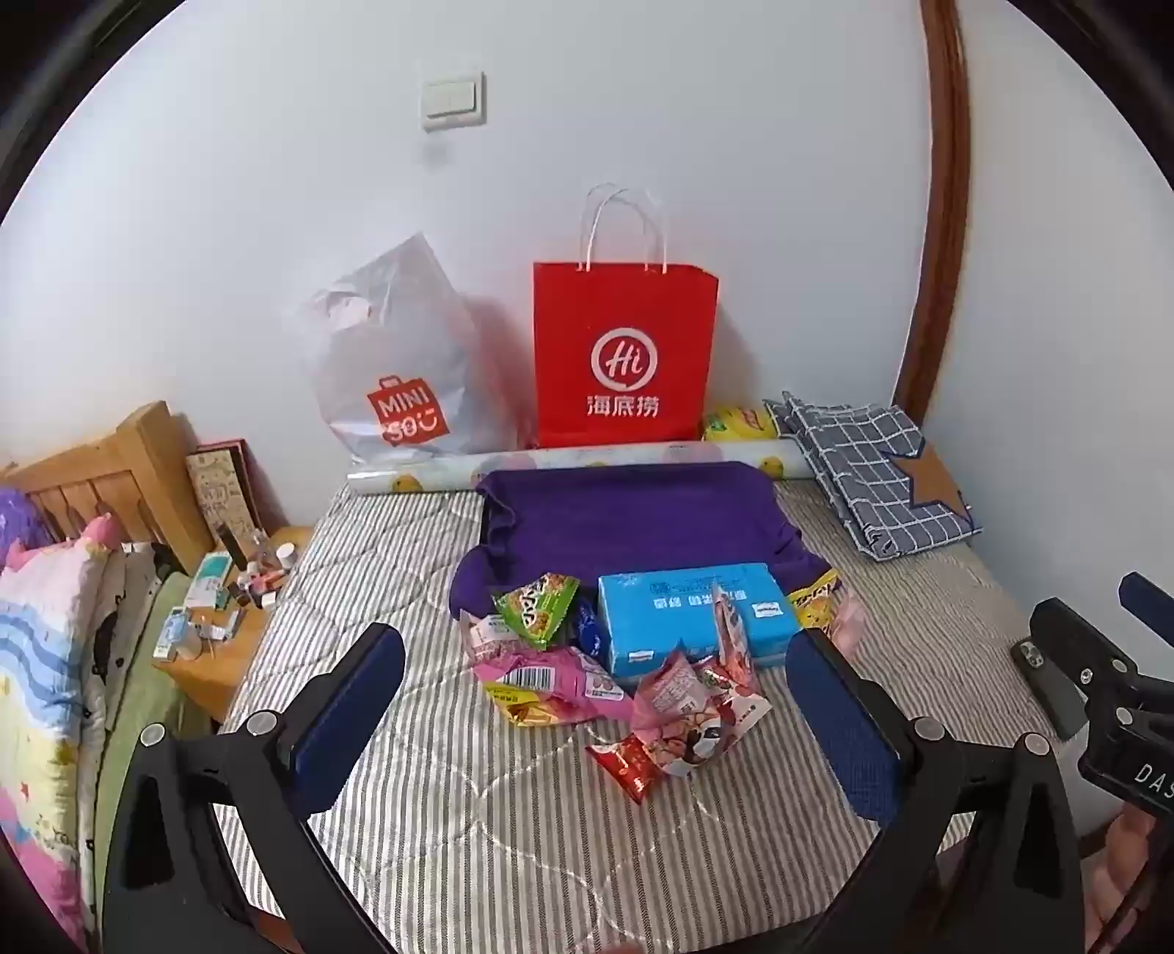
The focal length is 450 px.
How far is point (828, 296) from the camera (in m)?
0.623
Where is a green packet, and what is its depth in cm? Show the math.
Pixel: (536, 607)
Endpoints: (516, 632), (547, 573)
Size in pixels = √((547 - 516)² + (632 - 573)²) = 67 px
Actual size ≈ 5.3 cm
Distance = focal length · actual size / size in pixels = 450 · 5.3 / 67 = 35.6 cm
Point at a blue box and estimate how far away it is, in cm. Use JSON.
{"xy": [662, 610], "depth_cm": 34.3}
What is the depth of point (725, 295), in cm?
61.8
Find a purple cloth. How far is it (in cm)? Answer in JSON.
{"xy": [588, 525], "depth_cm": 52.3}
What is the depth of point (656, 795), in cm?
26.9
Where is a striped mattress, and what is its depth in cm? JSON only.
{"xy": [475, 833], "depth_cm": 23.8}
